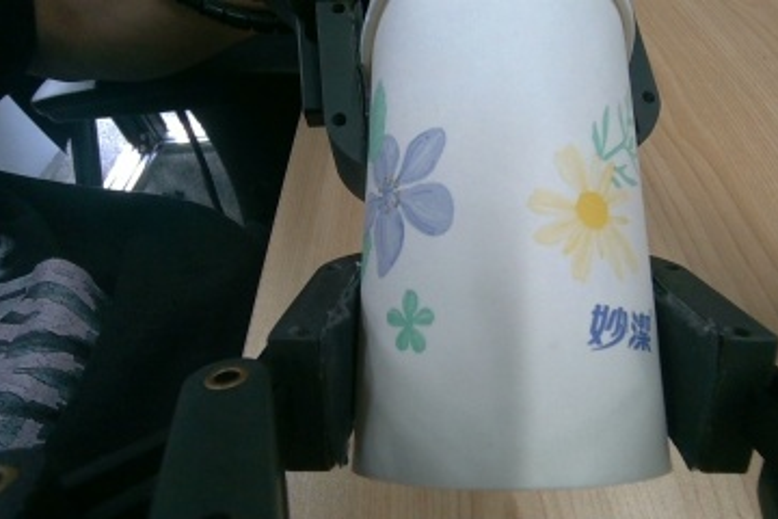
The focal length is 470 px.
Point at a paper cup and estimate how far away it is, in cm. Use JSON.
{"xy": [511, 392], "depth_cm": 6.4}
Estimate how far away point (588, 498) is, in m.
0.153
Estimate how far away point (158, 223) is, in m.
0.290
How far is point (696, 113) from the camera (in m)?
0.279
